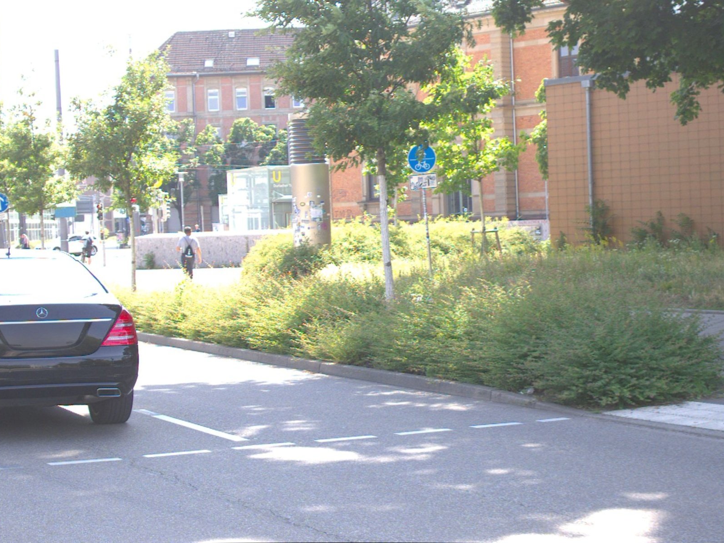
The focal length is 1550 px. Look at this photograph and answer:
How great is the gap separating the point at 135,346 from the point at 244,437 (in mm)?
1128

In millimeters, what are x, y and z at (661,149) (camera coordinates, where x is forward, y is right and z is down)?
(38959, 7496, -3032)

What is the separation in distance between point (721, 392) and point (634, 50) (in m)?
10.7

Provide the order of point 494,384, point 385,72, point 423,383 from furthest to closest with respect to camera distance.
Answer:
point 385,72 → point 423,383 → point 494,384

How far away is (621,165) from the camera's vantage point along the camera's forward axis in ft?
131

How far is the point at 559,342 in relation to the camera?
45.8ft

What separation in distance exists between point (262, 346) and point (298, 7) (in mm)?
5374

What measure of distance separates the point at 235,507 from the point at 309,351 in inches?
395

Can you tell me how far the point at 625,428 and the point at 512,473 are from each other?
2560 millimetres

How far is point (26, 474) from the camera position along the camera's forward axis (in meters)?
10.5

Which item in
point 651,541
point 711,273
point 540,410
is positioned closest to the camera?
point 651,541

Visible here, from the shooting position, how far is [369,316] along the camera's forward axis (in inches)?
726

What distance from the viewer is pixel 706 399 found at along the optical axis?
13.6m

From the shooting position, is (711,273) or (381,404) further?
(711,273)

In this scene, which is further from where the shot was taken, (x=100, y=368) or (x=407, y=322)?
(x=407, y=322)

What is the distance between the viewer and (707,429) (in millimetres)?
12027

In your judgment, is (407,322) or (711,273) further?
(711,273)

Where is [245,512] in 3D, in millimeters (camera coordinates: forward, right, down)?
(8750, -654, 1354)

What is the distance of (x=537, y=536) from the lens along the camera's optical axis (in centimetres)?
802

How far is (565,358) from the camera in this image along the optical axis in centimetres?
1352

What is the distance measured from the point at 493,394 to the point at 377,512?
232 inches

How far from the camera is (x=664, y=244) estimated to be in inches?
1279

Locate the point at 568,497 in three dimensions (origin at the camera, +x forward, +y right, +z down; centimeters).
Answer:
(904, 120, 131)
